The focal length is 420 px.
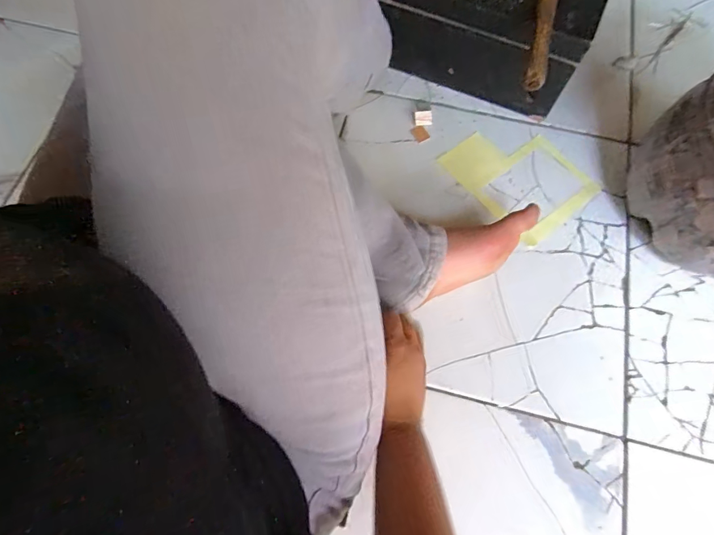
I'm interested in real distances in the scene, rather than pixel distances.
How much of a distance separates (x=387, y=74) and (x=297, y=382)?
21.19 inches

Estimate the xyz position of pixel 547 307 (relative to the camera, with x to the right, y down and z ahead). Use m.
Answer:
(0.231, 0.048, 0.515)

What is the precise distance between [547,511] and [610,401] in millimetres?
139

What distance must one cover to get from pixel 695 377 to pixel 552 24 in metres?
0.437

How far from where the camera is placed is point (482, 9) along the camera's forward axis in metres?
0.532

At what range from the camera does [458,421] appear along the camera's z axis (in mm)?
467

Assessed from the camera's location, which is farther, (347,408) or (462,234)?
(462,234)

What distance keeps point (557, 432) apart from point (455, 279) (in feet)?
0.648

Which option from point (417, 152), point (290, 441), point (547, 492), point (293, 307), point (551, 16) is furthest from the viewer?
point (417, 152)

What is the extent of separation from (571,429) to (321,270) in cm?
37.8

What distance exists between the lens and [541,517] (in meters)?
0.431

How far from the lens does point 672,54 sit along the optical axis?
2.203 ft

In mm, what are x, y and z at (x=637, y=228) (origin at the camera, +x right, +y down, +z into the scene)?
(367, -51, 555)

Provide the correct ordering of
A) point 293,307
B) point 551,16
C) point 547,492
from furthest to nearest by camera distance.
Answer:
1. point 551,16
2. point 547,492
3. point 293,307

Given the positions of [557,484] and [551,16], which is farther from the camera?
[551,16]

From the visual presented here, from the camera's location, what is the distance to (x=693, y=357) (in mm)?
493

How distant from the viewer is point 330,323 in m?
0.246

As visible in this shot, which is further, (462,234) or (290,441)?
(462,234)

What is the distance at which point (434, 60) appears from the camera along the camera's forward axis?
611 millimetres

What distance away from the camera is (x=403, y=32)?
0.586 m

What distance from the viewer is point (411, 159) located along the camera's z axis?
597mm

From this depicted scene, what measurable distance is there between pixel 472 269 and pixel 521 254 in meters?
0.098

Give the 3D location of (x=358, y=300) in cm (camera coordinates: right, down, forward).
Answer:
(0.1, 2.1, 27.0)
